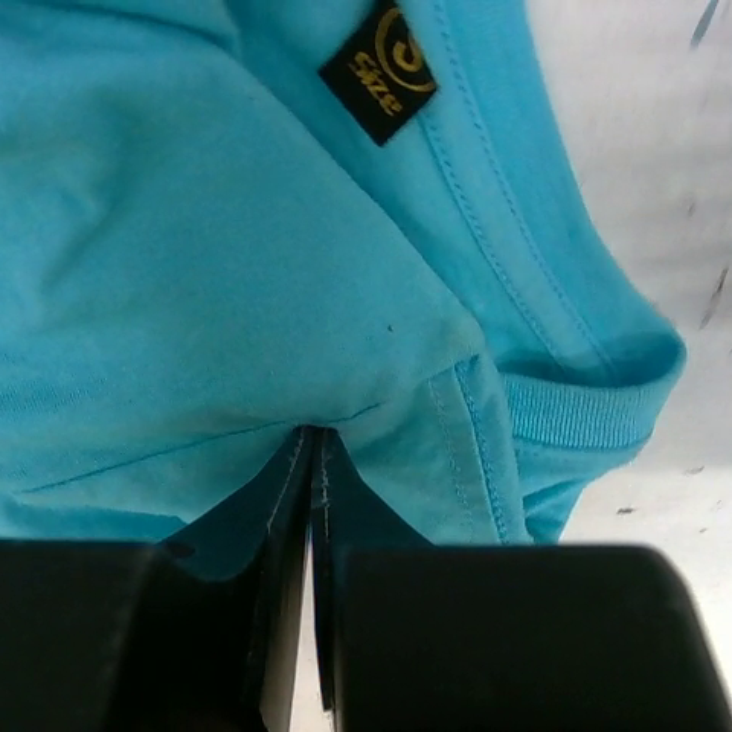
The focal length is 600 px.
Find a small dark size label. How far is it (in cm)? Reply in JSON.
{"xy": [377, 75], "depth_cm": 10.2}
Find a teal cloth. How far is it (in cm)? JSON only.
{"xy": [141, 258], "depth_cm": 11.8}
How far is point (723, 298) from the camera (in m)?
0.13
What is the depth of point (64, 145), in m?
0.10
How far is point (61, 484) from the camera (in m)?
0.15
